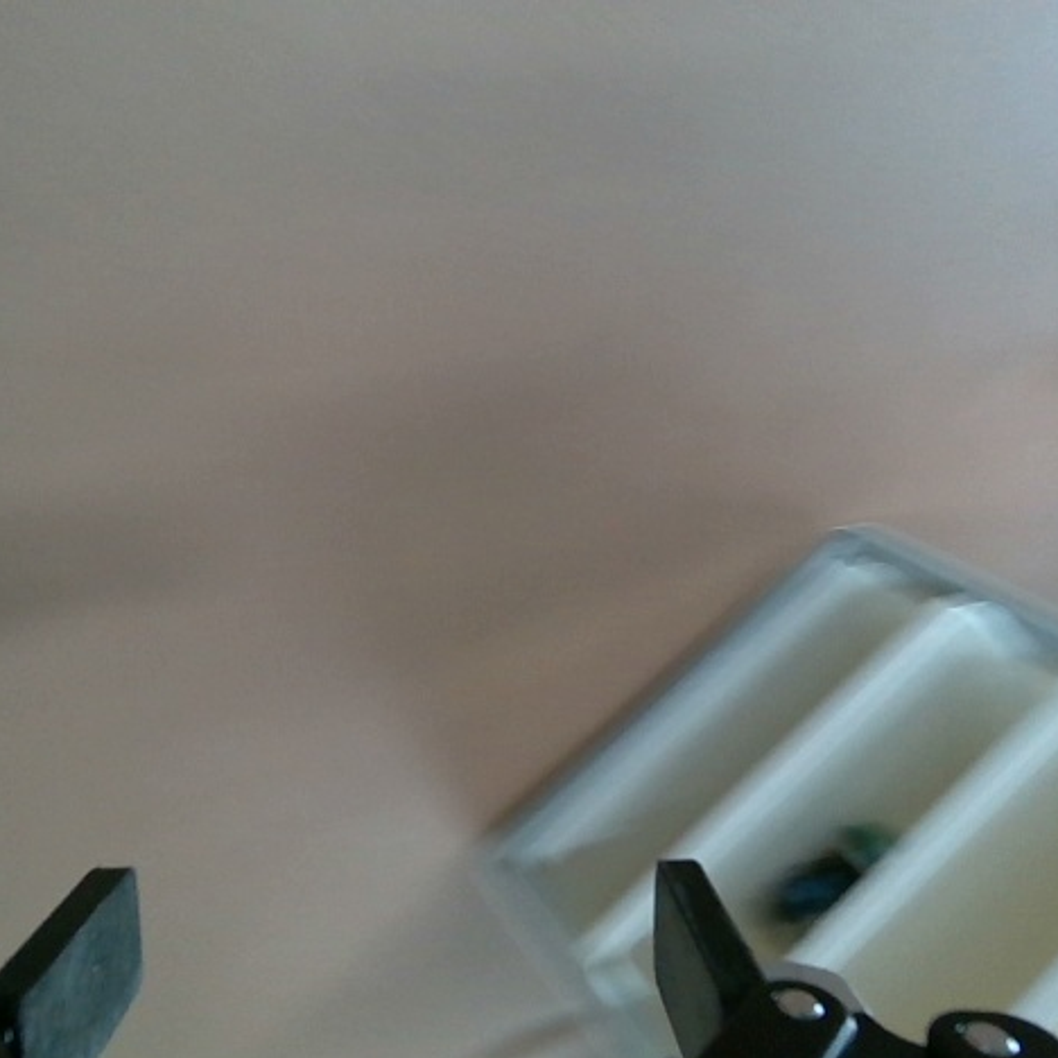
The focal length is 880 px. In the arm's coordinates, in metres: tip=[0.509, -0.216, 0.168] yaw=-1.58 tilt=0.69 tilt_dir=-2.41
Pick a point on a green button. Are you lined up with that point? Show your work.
Green button: at (837, 871)
Spot straight below the gripper: (166, 491)
Error right in the picture: about 0.281 m
Error up in the picture: about -0.262 m
Picture right, in the arm's axes = (cos(yaw), sin(yaw)) = (cos(-1.58), sin(-1.58)) = (-0.009, -1.000)
Picture up, in the arm's axes = (-sin(yaw), cos(yaw)) = (1.000, -0.009)
Move = error right * picture right + error up * picture up = 0.281 * (-0.009, -1.000) + (-0.262) * (1.000, -0.009) = (-0.265, -0.279) m
Goal = tip + move = (0.509, -0.216) + (-0.265, -0.279) = (0.244, -0.495) m
Length of the move = sqrt((-0.265)^2 + (-0.279)^2) = 0.385 m
Lined up (within 0.02 m)? 0.385 >= 0.02, so no
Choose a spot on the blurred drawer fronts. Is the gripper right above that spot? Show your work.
Blurred drawer fronts: at (903, 747)
Spot straight below the gripper: (166, 491)
Error right in the picture: about 0.334 m
Error up in the picture: about -0.210 m
Picture right, in the arm's axes = (cos(yaw), sin(yaw)) = (cos(-1.58), sin(-1.58)) = (-0.009, -1.000)
Picture up, in the arm's axes = (-sin(yaw), cos(yaw)) = (1.000, -0.009)
Move = error right * picture right + error up * picture up = 0.334 * (-0.009, -1.000) + (-0.210) * (1.000, -0.009) = (-0.213, -0.332) m
Goal = tip + move = (0.509, -0.216) + (-0.213, -0.332) = (0.296, -0.548) m
Length of the move = sqrt((-0.213)^2 + (-0.332)^2) = 0.394 m
Lined up (within 0.02 m)? 0.394 >= 0.02, so no
